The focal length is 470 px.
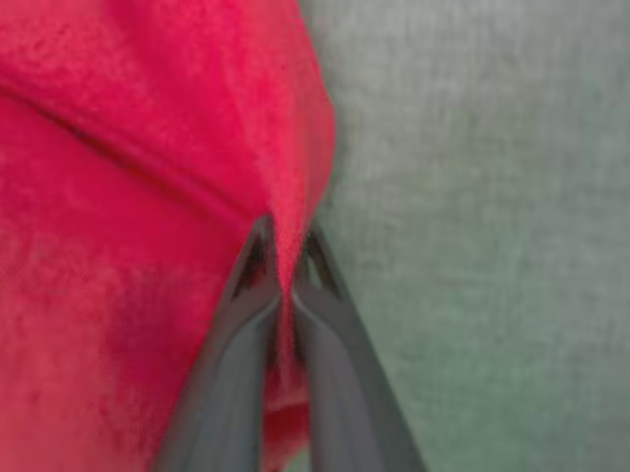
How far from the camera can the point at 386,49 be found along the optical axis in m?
0.103

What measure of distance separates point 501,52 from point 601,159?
32mm

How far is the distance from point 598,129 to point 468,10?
1.51 inches

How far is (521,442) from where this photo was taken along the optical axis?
0.385 ft

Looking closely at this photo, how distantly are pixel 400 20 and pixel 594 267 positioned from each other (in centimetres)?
7.0

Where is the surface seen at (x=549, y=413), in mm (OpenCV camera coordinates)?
(55, 41, 115)

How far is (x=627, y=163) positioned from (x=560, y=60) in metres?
0.027

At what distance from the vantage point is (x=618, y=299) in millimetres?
109

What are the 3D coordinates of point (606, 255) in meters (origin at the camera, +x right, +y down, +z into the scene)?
(0.065, 0.004, 0.108)

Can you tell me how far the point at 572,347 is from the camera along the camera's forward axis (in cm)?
11.2

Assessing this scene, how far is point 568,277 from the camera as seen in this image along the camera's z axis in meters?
0.109

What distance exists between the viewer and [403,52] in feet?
0.339

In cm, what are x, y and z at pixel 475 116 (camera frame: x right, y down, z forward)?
(3.6, -2.7, 10.5)

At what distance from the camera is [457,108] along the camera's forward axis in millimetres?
105

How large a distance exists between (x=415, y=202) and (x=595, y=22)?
0.178ft

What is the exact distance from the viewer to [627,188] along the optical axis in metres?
0.105

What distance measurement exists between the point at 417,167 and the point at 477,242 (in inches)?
0.87

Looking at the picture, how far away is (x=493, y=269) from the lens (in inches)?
4.38
